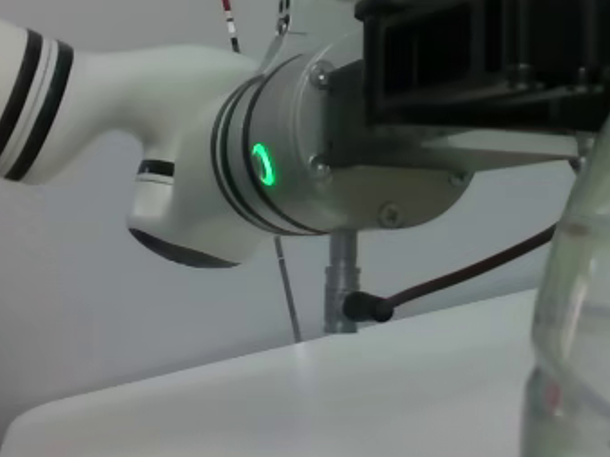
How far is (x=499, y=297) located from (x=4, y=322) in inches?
13.88

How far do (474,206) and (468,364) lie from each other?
13.9 centimetres

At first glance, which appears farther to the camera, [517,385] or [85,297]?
[85,297]

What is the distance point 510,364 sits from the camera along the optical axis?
2.311ft

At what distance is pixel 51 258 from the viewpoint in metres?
0.78

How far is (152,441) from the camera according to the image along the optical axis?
2.323 ft

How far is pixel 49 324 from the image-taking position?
2.592ft

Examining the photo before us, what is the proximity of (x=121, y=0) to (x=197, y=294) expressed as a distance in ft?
0.70

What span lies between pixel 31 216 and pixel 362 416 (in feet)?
0.88

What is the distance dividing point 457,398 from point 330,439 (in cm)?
8.3

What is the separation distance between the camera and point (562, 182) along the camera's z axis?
809 millimetres

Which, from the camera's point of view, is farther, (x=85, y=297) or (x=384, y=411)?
(x=85, y=297)

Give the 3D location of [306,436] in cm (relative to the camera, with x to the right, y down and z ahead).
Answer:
(0.2, 12.5, 67.1)

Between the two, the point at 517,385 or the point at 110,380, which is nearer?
the point at 517,385

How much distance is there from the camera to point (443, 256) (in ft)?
2.68

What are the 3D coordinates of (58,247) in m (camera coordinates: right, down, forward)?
(-0.169, 0.012, 0.776)

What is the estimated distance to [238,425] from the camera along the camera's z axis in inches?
27.66

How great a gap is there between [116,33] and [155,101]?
374 millimetres

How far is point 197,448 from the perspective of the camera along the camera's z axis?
68.5 centimetres

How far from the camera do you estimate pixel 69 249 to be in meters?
0.78

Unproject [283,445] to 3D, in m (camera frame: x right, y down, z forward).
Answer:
(-0.012, 0.129, 0.668)
